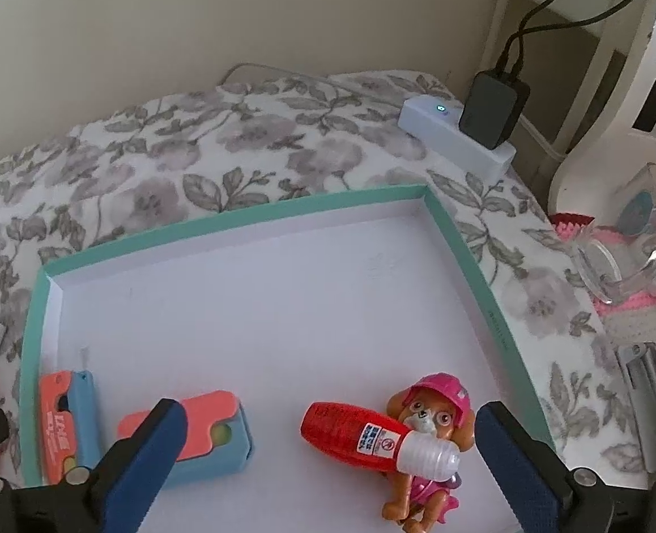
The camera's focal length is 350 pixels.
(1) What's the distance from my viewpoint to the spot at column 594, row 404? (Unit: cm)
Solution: 18.2
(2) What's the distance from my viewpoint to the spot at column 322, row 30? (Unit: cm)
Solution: 38.6
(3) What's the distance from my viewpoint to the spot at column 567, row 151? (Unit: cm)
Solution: 32.6
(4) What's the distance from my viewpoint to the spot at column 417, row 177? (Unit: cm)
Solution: 29.6
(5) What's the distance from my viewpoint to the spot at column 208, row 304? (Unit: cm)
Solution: 21.3
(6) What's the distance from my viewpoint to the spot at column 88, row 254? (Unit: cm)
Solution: 20.3
